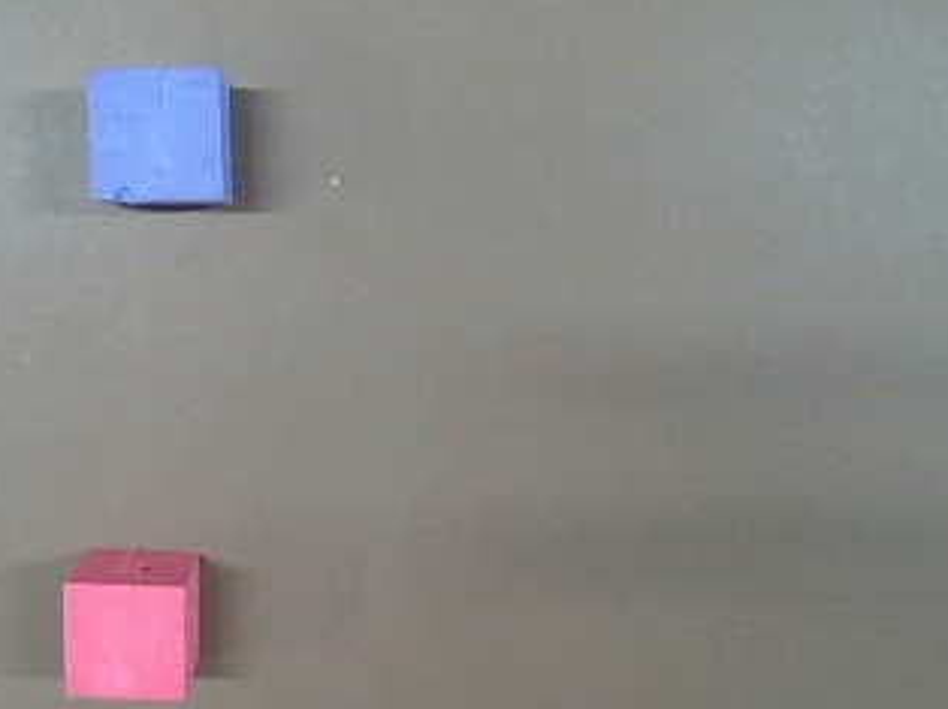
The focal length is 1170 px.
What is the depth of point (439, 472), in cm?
61.9
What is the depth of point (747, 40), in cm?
58.3
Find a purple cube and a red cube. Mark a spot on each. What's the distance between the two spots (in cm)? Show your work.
Purple cube: pixel (158, 140), depth ≈ 53.4 cm
Red cube: pixel (134, 623), depth ≈ 57.2 cm
Offset across the image ≈ 22.7 cm
Depth offset = 57.2 - 53.4 = 3.8 cm
Straight-line distance = √(offset across the image² + depth offset²) = √(22.7² + 3.8²) = 23.0 cm
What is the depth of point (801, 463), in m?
0.62
